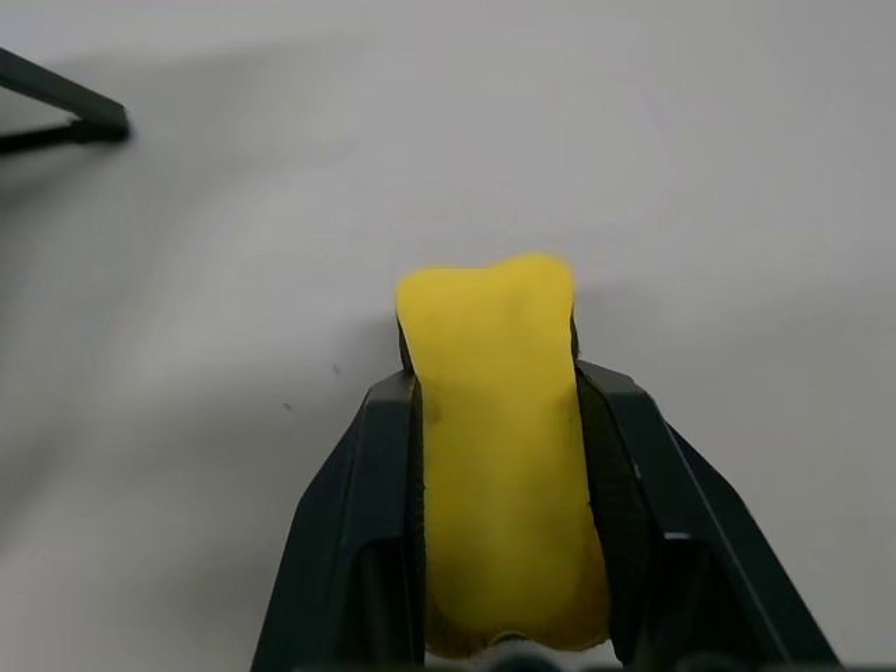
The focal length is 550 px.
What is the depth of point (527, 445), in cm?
8.6
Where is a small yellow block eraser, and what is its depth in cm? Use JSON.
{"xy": [501, 476], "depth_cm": 8.4}
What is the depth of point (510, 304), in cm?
10.0
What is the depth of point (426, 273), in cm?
10.9
